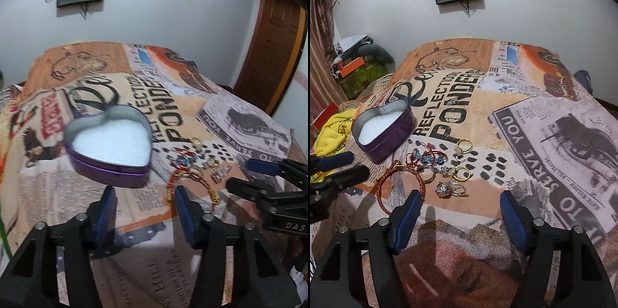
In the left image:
the purple heart-shaped tin seen at (109, 147) camera distance (millimetres) ... 145
point (177, 273) camera depth (millimetres) ... 96
point (102, 107) depth from viewpoint (millimetres) ... 208
camera distance point (217, 38) minus point (95, 142) (millimetres) ... 1074
camera range to point (194, 148) (millimetres) ... 212
farther object (point (145, 201) | point (76, 73)) ... point (76, 73)
point (217, 38) distance from the purple heart-shaped tin seen at (109, 147) (millimetres) ... 1950
